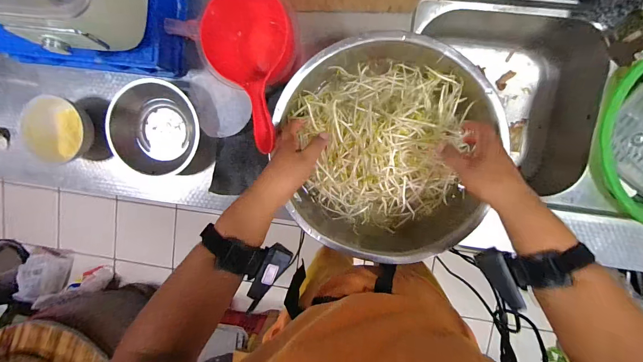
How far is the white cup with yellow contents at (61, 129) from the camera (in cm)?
63.7
